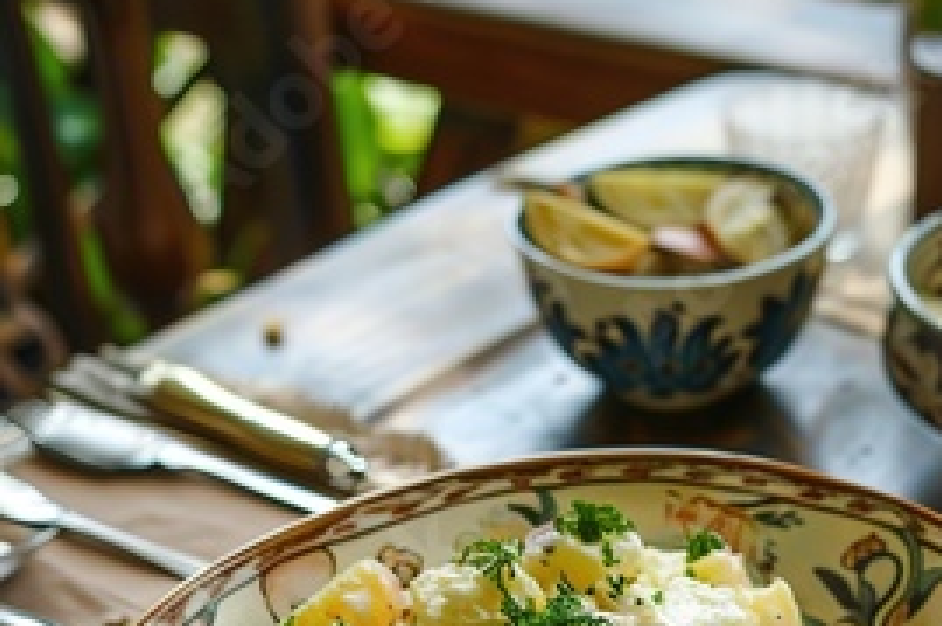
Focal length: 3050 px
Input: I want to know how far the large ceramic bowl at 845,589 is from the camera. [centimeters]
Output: 84.7 centimeters
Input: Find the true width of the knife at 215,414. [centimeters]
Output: 1.7 centimeters
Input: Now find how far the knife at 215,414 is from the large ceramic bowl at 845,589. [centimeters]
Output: 24.2 centimeters
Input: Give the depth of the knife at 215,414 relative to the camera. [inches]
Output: 38.6 inches
